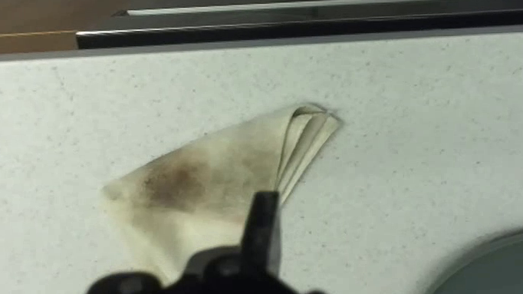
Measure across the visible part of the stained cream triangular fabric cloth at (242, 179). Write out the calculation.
Actual size: about 19.5 cm
Opposite edges: (124, 239), (336, 133)
Apparent size = sqrt((336 - 124)^2 + (239 - 133)^2) = 237 px
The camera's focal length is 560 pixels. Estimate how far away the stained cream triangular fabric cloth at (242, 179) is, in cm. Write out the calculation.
Distance = focal length * actual size / apparent size = 560 * 19.5 / 237 = 46.1 cm
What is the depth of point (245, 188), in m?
0.466
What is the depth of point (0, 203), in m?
0.477
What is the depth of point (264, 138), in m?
0.441
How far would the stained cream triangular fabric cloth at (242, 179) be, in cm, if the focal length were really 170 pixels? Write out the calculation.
Distance = focal length * actual size / apparent size = 170 * 19.5 / 237 = 14.0 cm
